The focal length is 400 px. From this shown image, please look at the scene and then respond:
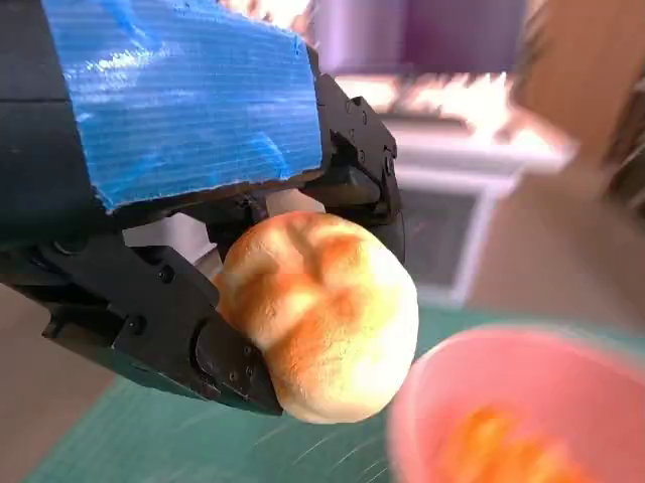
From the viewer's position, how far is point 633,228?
248.3 cm

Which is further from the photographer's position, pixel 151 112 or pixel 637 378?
pixel 637 378

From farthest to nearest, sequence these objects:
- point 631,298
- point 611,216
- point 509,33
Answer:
point 611,216 → point 631,298 → point 509,33

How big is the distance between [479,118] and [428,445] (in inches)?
37.29

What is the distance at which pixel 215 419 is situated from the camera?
1.002 feet

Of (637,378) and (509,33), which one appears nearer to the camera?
(637,378)

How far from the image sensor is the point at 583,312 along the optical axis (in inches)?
64.64

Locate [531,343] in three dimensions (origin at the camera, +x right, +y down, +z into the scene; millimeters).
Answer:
(140, 66, 261)

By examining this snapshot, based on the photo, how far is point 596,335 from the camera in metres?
0.425

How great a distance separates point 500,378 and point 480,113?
952 mm

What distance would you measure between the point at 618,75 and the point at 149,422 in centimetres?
355.9

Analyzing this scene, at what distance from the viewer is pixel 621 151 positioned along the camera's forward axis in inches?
109.51

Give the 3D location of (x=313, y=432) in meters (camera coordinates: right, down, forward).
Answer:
(-0.006, 0.145, 0.302)

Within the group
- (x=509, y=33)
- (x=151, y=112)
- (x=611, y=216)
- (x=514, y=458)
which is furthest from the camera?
(x=611, y=216)

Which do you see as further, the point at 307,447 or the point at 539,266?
the point at 539,266

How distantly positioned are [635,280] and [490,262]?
27.40 inches

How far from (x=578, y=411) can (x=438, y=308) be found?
208 millimetres

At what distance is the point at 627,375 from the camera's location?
0.245 m

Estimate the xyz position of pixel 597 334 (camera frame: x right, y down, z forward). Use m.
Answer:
(0.301, 0.099, 0.427)

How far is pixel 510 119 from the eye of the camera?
1012 mm

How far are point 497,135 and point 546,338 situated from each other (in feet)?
2.447

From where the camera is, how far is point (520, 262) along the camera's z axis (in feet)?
6.536

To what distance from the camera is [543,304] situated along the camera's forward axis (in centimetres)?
167.4
